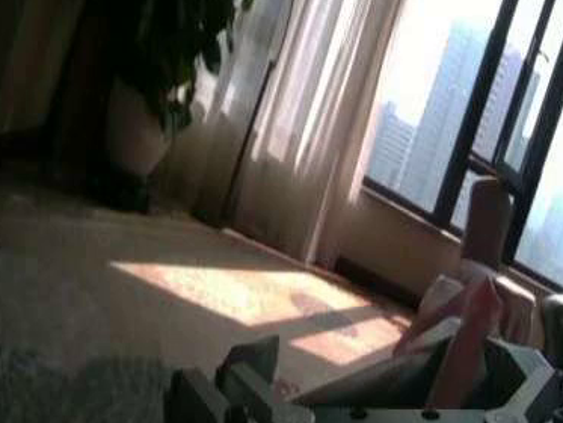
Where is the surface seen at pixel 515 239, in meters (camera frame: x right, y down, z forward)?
(1.796, 0.166, 3.549)

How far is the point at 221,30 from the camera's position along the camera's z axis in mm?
2363

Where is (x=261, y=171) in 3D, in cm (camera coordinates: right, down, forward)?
(-11.2, -18.9, 314.8)

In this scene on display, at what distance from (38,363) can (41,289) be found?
1.065 feet

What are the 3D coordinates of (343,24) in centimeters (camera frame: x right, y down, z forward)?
(39.7, -88.7, 307.1)

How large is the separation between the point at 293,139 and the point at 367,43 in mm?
665

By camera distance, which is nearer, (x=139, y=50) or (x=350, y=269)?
(x=139, y=50)

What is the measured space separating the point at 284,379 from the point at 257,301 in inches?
21.07

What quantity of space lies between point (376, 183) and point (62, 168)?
1931 mm

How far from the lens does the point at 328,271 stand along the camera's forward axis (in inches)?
127.94

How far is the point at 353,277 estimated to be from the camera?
3.36 metres

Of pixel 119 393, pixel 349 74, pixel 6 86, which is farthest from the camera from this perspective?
pixel 349 74

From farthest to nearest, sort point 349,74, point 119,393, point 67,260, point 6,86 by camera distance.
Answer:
1. point 349,74
2. point 6,86
3. point 67,260
4. point 119,393

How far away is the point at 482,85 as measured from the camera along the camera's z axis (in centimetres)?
342.1

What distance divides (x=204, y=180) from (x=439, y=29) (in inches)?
71.31

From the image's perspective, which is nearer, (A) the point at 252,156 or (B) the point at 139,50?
(B) the point at 139,50

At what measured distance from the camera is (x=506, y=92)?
11.258 ft

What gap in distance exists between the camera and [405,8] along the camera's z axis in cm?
307.6

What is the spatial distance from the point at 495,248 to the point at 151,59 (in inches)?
95.93

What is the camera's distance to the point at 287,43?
3057mm

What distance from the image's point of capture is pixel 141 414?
3.900 feet

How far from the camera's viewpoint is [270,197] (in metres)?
3.16

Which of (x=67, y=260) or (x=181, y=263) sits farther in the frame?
(x=181, y=263)
